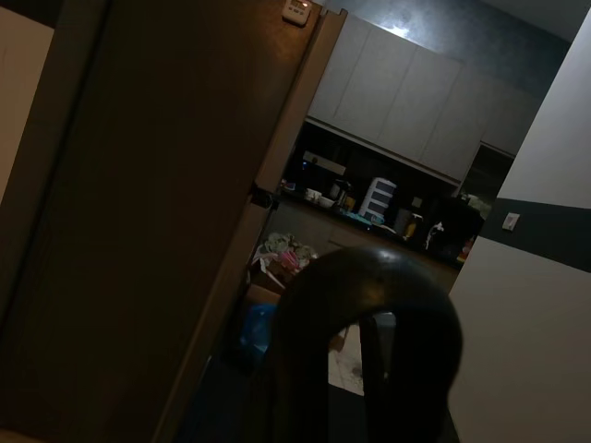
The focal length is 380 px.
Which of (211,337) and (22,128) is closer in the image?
(22,128)

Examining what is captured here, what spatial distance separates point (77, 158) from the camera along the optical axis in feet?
3.11

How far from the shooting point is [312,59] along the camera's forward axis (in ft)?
3.19

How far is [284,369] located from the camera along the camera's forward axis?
56mm

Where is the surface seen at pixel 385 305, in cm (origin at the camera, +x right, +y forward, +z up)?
(1.3, 5.5, -1.2)

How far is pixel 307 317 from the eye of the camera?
56 millimetres

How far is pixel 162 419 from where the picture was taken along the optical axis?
3.423ft

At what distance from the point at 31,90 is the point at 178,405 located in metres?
0.86

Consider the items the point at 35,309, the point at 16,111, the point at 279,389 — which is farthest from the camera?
the point at 35,309

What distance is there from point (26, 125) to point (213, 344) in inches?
27.74

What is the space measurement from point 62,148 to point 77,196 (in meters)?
0.12

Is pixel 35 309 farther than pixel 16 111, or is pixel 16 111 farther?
pixel 35 309

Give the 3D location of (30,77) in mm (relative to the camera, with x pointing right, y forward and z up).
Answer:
(-577, 811, 307)

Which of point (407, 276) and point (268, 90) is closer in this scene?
point (407, 276)

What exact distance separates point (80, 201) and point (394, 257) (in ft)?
3.48

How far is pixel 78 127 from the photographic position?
0.94 m

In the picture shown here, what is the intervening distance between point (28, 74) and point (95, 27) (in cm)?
20.4

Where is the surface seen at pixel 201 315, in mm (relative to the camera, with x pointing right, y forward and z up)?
(-258, 1007, -255)

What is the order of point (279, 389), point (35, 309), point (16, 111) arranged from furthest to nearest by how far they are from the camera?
point (35, 309), point (16, 111), point (279, 389)

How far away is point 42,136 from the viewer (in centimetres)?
87.4

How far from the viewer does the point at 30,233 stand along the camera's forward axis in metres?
0.95

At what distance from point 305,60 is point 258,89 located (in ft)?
0.47

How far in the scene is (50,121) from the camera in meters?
0.88
